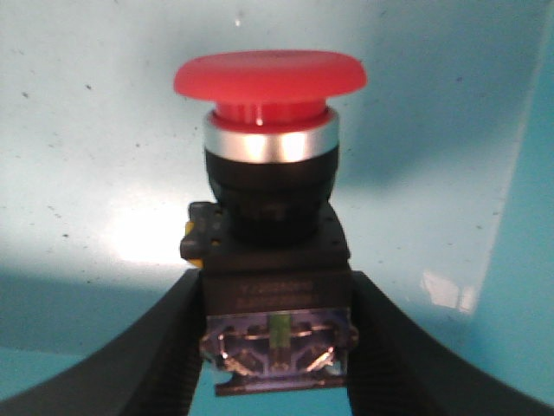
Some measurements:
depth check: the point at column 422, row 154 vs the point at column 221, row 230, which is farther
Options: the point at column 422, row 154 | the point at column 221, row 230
the point at column 422, row 154
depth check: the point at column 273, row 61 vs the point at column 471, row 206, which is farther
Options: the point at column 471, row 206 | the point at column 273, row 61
the point at column 471, row 206
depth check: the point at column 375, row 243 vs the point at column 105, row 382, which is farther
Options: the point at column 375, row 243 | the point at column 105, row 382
the point at column 375, row 243
